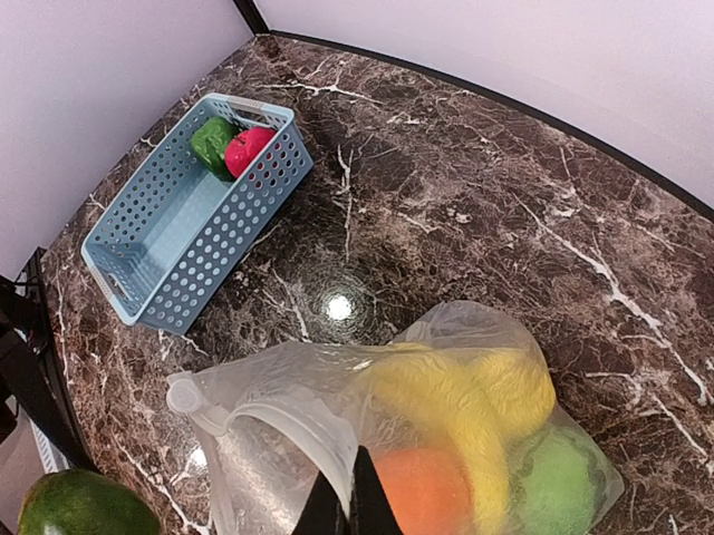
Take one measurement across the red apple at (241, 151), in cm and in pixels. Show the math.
Physical size ≈ 6.6 cm
Edge pixels: (226, 169), (262, 127)
Size in the image = √((262 − 226)² + (169 − 127)²) = 55 px
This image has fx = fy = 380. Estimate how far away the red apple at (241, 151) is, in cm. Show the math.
Depth = focal length × physical size / size in the image = 380 × 6.6 / 55 = 45.6 cm
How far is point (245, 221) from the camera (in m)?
0.41
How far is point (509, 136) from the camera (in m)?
0.40
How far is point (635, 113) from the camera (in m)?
0.30
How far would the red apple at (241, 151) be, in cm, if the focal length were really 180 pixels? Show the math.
Depth = focal length × physical size / size in the image = 180 × 6.6 / 55 = 21.6 cm
